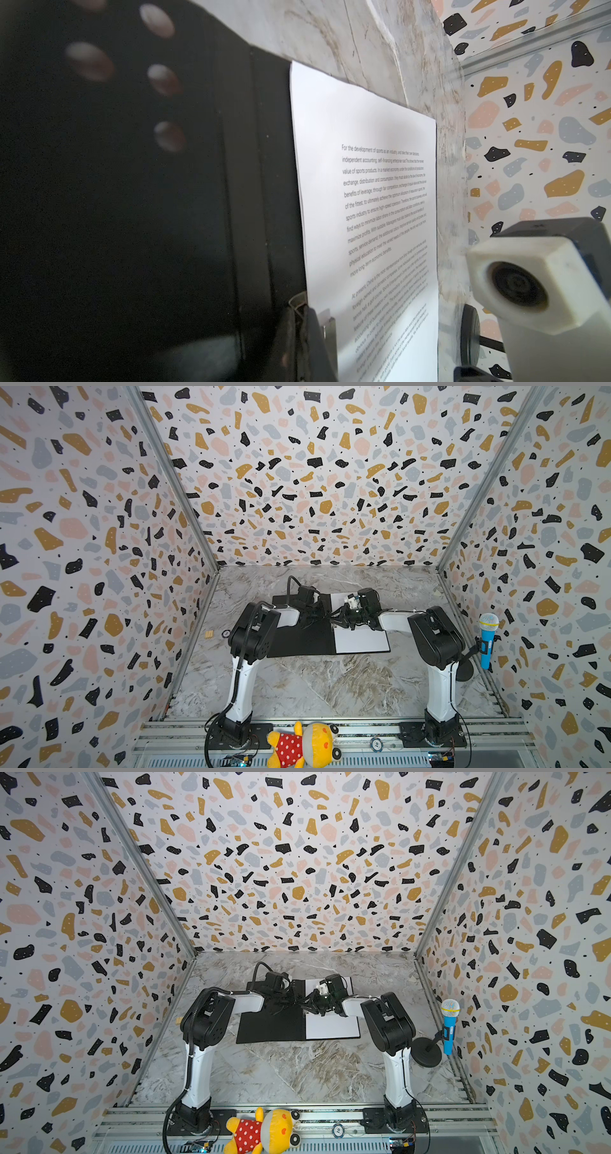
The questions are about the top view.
Measured at the fingertips, my distance to the clip at [297, 302] is 0.9 cm.
The lateral shift required before the jaws line up with the sheet at [363, 132] is 4.4 cm to the right.
Seen from the wrist camera, the sheet at [363, 132] sits off the gripper axis vertically, at 6.2 cm up.
The remaining forward travel before the fingers are even with the sheet at [363, 132] is 8.7 cm.
